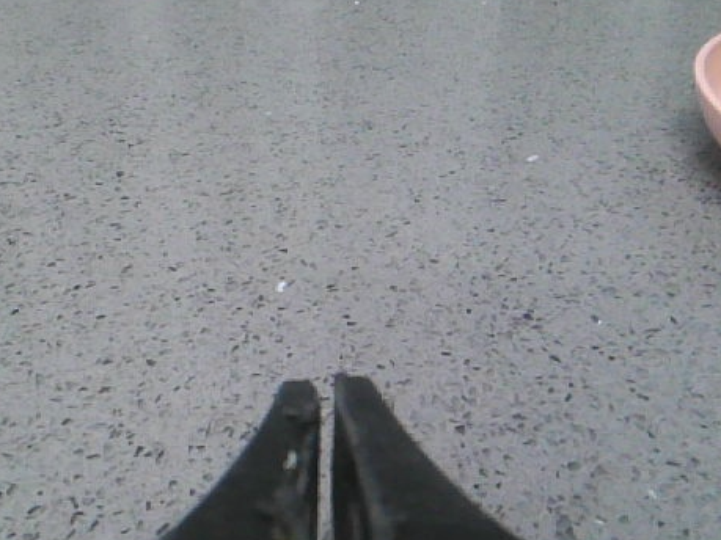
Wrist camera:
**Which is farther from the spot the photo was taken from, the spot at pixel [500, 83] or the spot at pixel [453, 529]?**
The spot at pixel [500, 83]

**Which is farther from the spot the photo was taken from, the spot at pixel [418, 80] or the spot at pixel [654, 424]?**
The spot at pixel [418, 80]

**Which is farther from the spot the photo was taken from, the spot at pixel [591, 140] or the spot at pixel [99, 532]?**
The spot at pixel [591, 140]

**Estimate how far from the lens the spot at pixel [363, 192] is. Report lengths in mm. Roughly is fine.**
271 mm

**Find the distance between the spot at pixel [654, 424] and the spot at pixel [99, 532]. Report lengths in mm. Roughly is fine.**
125 mm

